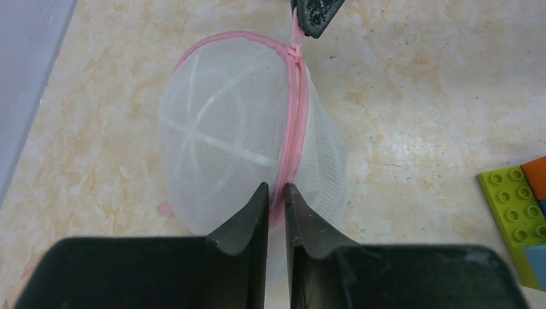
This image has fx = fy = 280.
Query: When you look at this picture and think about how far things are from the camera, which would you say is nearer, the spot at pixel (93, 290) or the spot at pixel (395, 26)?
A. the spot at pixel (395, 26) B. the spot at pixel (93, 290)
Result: B
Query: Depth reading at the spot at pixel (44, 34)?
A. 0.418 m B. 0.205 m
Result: A
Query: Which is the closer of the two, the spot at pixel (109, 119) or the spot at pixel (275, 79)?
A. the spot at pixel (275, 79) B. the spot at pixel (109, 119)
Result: A
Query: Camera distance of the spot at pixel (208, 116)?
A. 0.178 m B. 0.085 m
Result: A
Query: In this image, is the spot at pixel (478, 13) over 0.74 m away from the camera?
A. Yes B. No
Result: B
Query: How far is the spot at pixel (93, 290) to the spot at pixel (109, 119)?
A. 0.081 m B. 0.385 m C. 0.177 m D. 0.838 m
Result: B
